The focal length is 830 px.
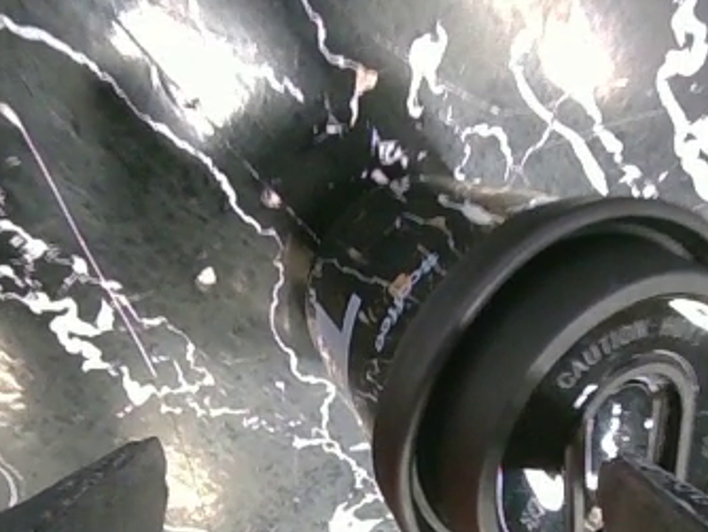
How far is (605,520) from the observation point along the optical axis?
0.143 m

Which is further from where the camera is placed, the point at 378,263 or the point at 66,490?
the point at 378,263

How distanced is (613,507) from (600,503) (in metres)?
0.012

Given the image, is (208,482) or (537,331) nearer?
(537,331)

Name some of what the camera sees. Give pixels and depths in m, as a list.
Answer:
- takeout coffee (564,395): 0.140 m

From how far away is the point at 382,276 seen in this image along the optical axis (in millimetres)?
188

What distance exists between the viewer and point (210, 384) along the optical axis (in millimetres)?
233

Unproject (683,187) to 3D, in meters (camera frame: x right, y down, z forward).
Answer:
(0.111, -0.026, 0.276)

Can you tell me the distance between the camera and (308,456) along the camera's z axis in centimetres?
25.2

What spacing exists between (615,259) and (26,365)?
149mm

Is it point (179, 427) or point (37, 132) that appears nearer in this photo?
point (37, 132)

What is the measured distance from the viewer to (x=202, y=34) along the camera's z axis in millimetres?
207

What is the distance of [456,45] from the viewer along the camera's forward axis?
23.2cm

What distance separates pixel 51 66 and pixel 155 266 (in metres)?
0.053

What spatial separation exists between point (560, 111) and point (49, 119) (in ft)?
0.465

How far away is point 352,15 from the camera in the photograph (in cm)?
21.9

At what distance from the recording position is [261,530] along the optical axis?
253 millimetres

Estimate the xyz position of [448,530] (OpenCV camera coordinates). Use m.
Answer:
(0.018, 0.051, 0.153)
